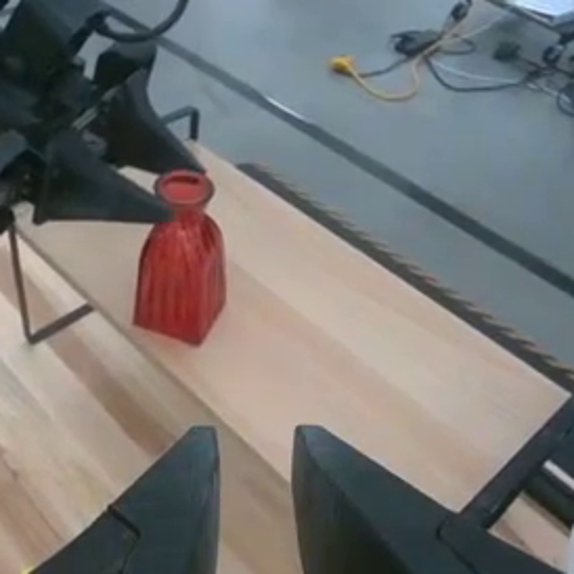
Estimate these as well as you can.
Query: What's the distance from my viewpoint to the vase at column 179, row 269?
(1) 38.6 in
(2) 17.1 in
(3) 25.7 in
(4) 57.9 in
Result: (2)
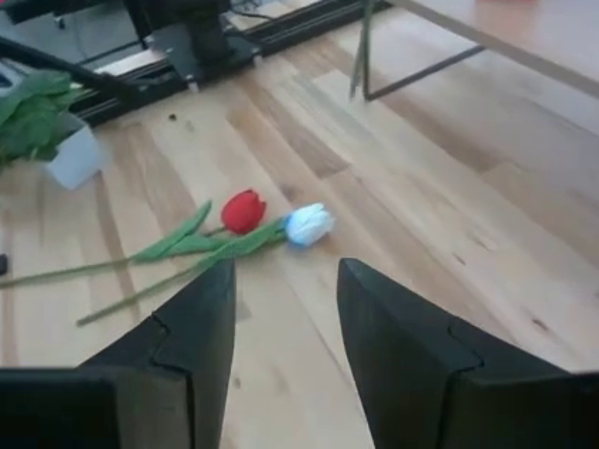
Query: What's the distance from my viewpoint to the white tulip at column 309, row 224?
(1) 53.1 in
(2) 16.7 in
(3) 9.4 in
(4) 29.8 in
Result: (2)
